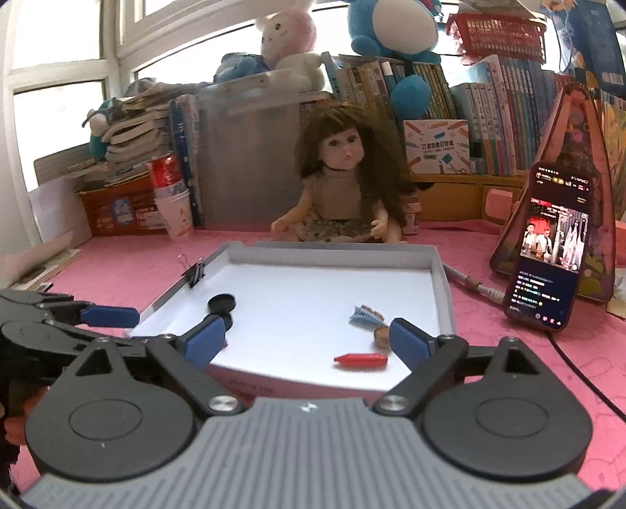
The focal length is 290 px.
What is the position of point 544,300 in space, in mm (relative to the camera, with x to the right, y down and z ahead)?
(230, 50, 215)

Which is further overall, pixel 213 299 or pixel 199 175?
pixel 199 175

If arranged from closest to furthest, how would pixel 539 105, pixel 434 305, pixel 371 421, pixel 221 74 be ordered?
pixel 371 421 → pixel 434 305 → pixel 539 105 → pixel 221 74

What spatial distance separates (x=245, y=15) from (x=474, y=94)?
594 mm

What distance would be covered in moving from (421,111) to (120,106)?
741 millimetres

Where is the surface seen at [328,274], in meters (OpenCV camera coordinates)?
(0.024, 0.031, 0.375)

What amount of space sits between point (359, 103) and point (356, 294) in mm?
369

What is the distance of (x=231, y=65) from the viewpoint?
0.533m

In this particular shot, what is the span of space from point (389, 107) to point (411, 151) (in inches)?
3.70

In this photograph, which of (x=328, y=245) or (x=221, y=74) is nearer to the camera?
(x=328, y=245)

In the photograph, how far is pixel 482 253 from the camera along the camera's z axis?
378 millimetres

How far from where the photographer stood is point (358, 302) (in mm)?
315

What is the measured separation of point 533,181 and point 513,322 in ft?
0.486

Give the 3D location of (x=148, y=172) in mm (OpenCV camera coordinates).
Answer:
(-349, -168, 549)

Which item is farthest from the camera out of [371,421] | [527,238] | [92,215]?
[92,215]

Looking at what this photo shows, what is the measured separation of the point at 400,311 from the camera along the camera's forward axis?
290mm

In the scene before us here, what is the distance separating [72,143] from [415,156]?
941mm

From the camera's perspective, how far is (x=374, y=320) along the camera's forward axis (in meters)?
0.269

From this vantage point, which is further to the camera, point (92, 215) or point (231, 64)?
point (92, 215)

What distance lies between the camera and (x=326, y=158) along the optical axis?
41.9 centimetres

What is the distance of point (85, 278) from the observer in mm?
443

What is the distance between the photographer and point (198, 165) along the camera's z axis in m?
0.567

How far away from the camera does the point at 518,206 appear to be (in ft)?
0.886
